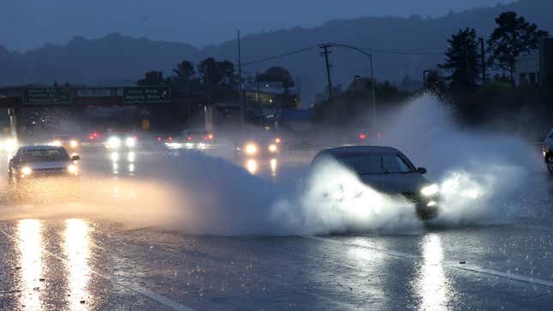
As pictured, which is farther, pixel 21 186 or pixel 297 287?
pixel 21 186

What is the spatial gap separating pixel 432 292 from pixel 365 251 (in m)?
2.95

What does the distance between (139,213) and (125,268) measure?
23.4 feet

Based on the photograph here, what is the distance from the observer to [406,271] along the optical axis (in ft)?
33.0

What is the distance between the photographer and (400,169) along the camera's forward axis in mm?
15484

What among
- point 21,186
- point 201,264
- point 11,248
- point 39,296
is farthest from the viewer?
point 21,186

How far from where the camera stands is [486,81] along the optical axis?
79.0 meters

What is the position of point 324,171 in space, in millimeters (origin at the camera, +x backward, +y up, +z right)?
(-15500, -289, 852)

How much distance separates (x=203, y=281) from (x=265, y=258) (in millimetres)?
1807

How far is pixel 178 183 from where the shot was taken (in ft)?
59.8

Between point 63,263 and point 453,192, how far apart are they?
7.34m

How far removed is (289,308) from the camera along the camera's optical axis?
26.9ft

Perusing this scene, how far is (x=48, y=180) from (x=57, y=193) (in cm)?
67

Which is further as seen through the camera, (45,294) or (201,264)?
(201,264)

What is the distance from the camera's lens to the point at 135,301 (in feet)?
28.6

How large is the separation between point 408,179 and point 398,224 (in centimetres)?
106

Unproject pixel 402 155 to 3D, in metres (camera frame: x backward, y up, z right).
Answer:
(-16.02, 0.00, 2.31)

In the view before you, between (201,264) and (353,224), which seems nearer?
(201,264)

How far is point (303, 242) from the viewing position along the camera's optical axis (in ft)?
42.3

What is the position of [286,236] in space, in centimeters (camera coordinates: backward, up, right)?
(-1362, -127, 16)

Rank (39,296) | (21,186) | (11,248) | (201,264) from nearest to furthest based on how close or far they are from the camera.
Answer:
(39,296) → (201,264) → (11,248) → (21,186)

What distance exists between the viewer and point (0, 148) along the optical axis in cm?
7625

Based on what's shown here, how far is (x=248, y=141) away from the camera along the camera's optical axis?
155 feet
